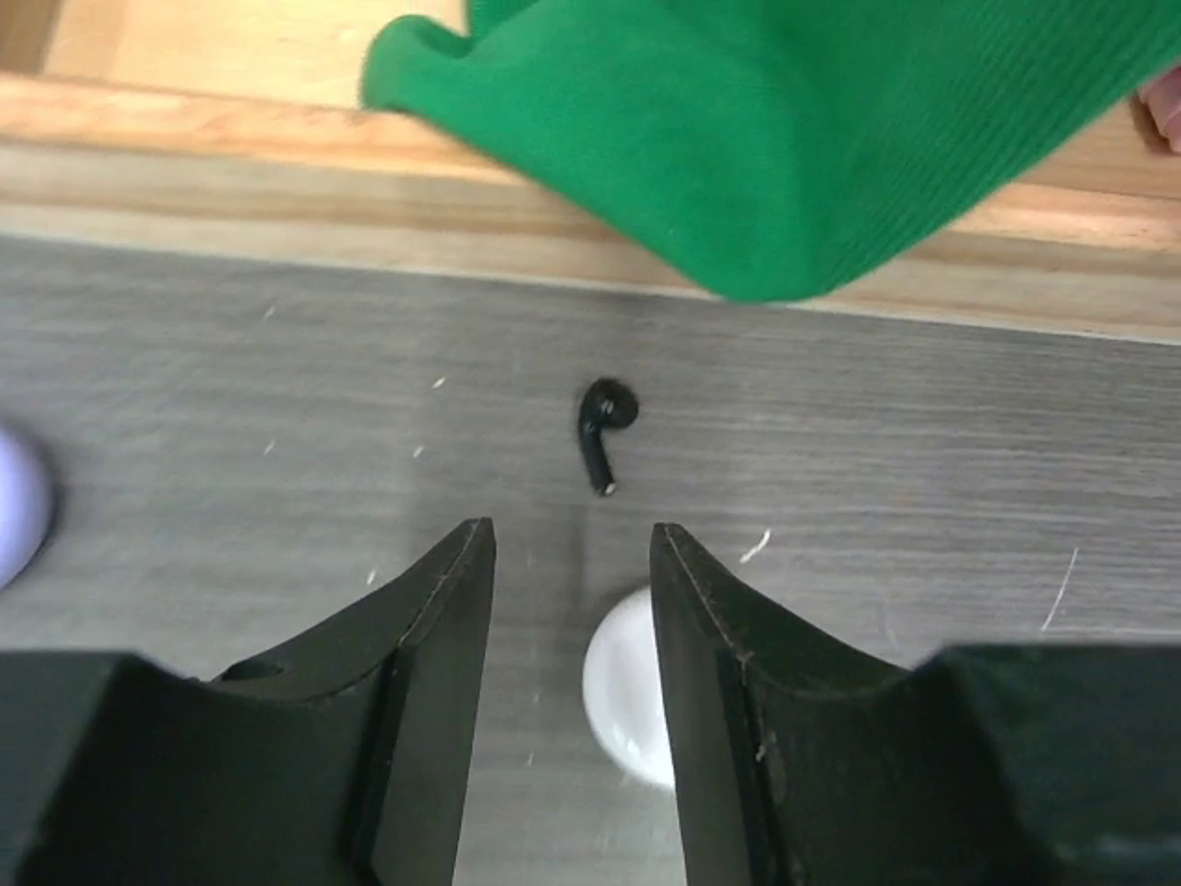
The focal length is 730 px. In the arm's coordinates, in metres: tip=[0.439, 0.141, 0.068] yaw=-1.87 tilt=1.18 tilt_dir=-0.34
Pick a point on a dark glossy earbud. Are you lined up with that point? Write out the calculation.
Dark glossy earbud: at (609, 407)
Spot straight below the gripper: (555, 572)
Offset right in the image: about 0.014 m
Offset up in the image: about 0.046 m
Image right, in the arm's axes = (cos(yaw), sin(yaw)) = (cos(-1.87), sin(-1.87)) = (-0.295, -0.956)
Image up, in the arm's axes = (-sin(yaw), cos(yaw)) = (0.956, -0.295)
Move = offset right * image right + offset up * image up = 0.014 * (-0.295, -0.956) + 0.046 * (0.956, -0.295) = (0.040, -0.027) m
Goal = tip + move = (0.439, 0.141) + (0.040, -0.027) = (0.479, 0.114) m
Distance to move = sqrt(0.040^2 + (-0.027)^2) = 0.048 m
Lined up (within 0.02 m)? 0.048 >= 0.02, so no
